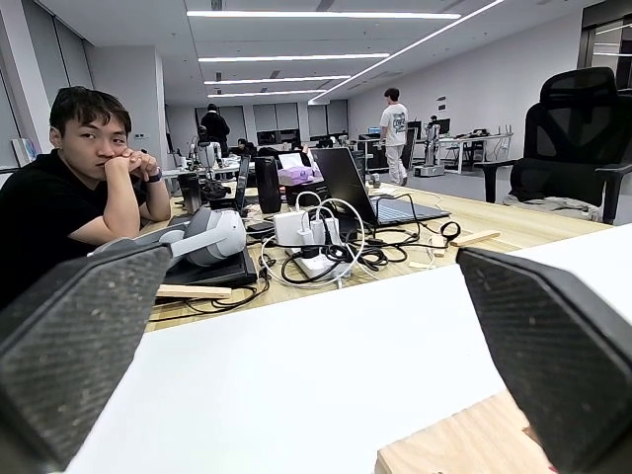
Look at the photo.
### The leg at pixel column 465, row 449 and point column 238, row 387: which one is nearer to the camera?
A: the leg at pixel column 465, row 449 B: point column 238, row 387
A

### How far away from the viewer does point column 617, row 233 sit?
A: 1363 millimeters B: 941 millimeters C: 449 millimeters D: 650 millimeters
D

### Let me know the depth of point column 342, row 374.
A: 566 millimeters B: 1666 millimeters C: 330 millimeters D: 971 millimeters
C

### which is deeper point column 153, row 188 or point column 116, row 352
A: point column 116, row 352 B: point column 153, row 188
B

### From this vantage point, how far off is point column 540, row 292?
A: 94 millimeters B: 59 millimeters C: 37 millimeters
B

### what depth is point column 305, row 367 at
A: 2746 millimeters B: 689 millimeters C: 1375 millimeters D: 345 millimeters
D

